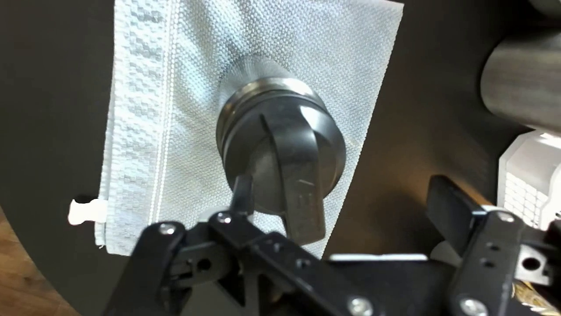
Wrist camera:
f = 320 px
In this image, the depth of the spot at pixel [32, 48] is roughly 367 millimetres.
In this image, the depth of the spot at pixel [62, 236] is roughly 454 millimetres.
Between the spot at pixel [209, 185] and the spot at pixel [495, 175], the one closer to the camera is the spot at pixel [209, 185].
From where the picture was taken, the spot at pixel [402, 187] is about 507 millimetres away.
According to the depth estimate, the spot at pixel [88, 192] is 437 millimetres from the camera.
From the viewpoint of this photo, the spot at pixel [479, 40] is 438 millimetres away.
